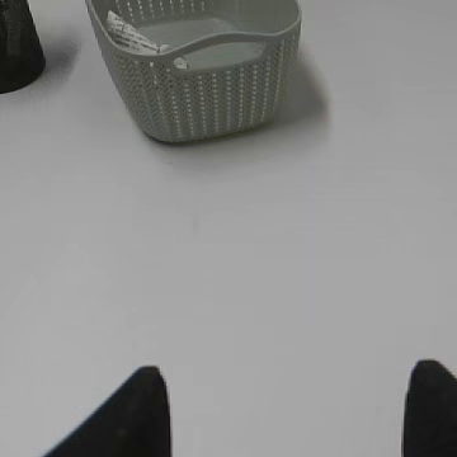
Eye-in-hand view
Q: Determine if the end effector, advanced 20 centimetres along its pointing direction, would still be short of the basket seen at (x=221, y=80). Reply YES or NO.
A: YES
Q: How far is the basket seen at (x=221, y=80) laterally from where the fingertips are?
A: 43 millimetres to the left
